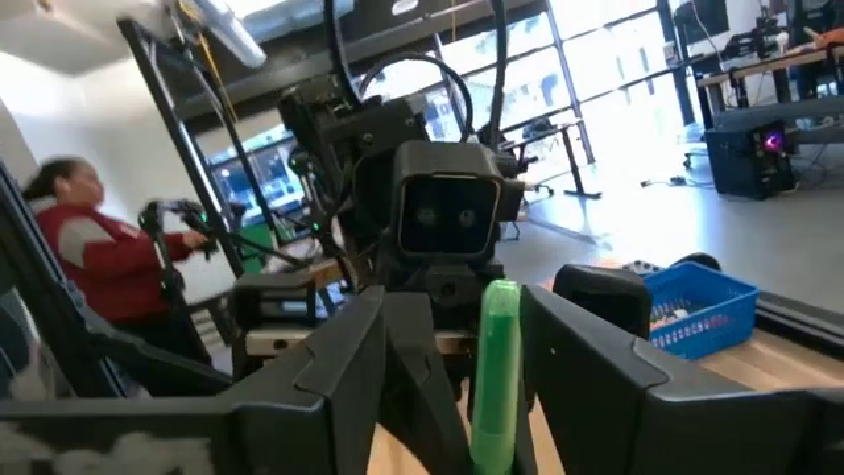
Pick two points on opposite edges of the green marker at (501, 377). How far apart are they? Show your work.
Physical span ≈ 1.1 cm
Opposite edges: (476, 376), (518, 379)
Span in the image = √((518 - 476)² + (379 - 376)²) = 42 px
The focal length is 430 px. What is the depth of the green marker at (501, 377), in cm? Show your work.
Depth = focal length · physical span / span in the image = 430 · 1.1 / 42 = 11.3 cm
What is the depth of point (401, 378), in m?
0.16
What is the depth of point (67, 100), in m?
3.48
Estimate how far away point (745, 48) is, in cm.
314.2
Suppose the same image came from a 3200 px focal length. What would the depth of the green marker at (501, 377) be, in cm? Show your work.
Depth = focal length · physical span / span in the image = 3200 · 1.1 / 42 = 83.8 cm
